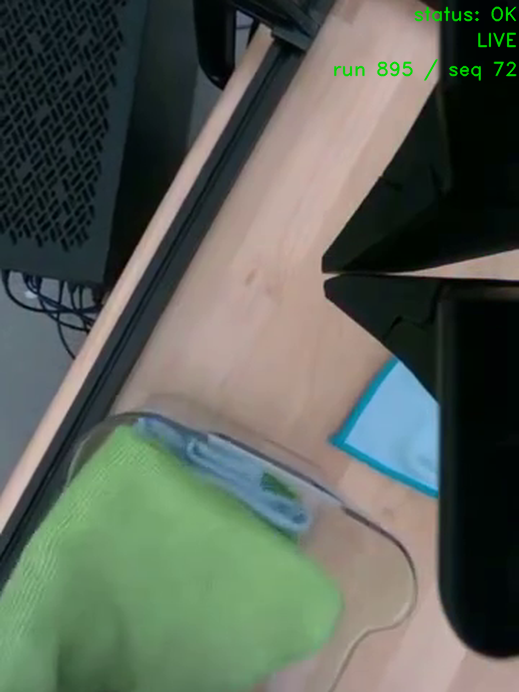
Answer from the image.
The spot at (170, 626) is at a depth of 25.2cm.
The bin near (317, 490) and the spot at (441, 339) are 30.1cm apart.
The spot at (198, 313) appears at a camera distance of 30.4cm.
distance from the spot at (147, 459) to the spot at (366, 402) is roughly 15.5cm
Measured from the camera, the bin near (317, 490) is 31.9cm away.
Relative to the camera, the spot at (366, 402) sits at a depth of 31.4cm.
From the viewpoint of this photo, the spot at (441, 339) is 3.6cm away.
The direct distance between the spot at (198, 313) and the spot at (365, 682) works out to 28.1cm.
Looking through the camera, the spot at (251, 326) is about 30.8cm away.
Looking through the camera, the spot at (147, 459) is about 22.3cm away.
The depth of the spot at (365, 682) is 33.2cm.
